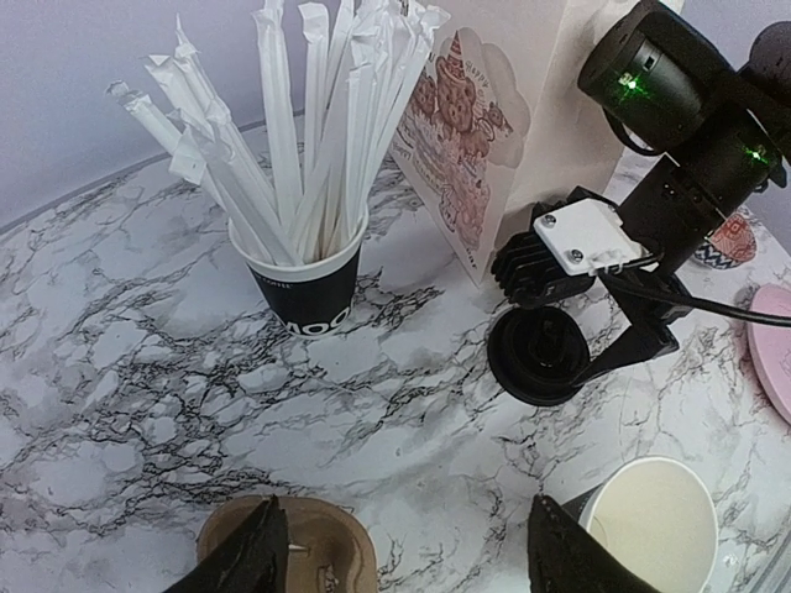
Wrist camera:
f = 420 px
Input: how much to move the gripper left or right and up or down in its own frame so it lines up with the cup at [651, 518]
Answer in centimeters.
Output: 14.1 cm right, 10.2 cm down.
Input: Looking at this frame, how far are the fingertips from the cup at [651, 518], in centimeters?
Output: 18.3 cm.
